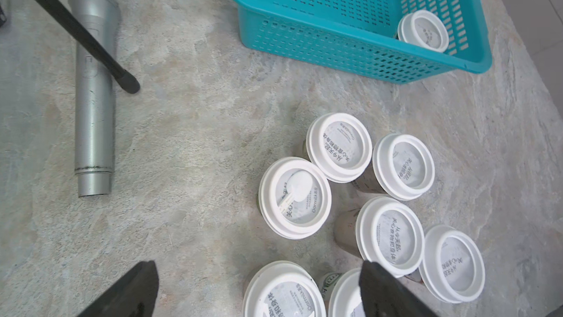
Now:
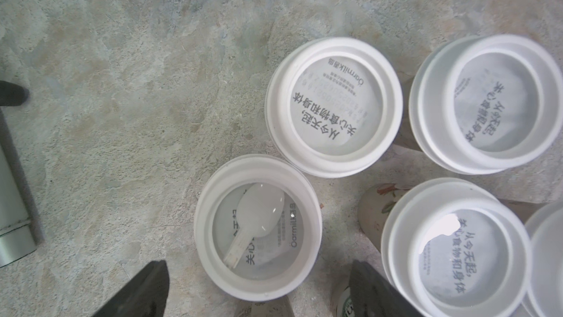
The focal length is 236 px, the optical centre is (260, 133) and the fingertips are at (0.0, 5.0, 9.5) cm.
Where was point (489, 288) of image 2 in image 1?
[406, 258]
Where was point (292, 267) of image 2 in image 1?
[312, 221]
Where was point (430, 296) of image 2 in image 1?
[380, 254]
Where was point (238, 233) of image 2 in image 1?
[286, 196]
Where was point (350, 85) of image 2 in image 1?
[349, 138]
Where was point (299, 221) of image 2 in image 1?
[319, 197]
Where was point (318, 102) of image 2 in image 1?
[333, 141]
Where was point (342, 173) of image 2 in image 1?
[343, 178]
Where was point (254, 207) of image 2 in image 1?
[298, 183]
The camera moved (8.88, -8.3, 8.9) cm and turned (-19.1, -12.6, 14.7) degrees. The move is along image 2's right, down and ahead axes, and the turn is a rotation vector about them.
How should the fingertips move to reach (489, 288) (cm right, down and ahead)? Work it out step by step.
In image 1: (406, 258)
Lens distortion: small
Without the rotation = (406, 258) rotated by (19.1, 12.6, -14.7) degrees = (492, 134)
Parallax in y = 134 - 288 = -154 px
Pixels from centre = 134 - 133 = 1 px
Depth = (focal length * move down - pixels from centre * move ahead) / parallax = (236 * (-8.3) - 1 * 8.9) / (-154) = (-1958.8 - 8.9) / (-154) = -1967.7 / (-154) = 12.8 cm
Right of the camera: about 12.4 cm
Down from the camera: about 7.8 cm
From the fingertips = (right, down, depth) - fingertips = (12.4, 7.8, 12.8) - (0.0, 5.0, 9.5) = (12.4, 2.8, 3.3) cm
Between the fingers? no
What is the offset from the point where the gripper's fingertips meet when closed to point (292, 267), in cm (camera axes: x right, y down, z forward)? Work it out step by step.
In image 1: (312, 221)
Lens distortion: small
Without the rotation = (312, 221) rotated by (19.1, 12.6, -14.7) degrees = (377, 120)
Parallax in y = 120 - 267 = -147 px
Pixels from centre = 120 - 133 = -13 px
Depth = (focal length * move down - pixels from centre * move ahead) / parallax = (236 * (-8.3) - (-13) * 8.9) / (-147) = (-1958.8 - (-115.7)) / (-147) = -1843.1 / (-147) = 12.5 cm
Right of the camera: about 1.7 cm
Down from the camera: about 6.6 cm
From the fingertips = (right, down, depth) - fingertips = (1.7, 6.6, 12.5) - (0.0, 5.0, 9.5) = (1.7, 1.6, 3.0) cm
Between the fingers? no
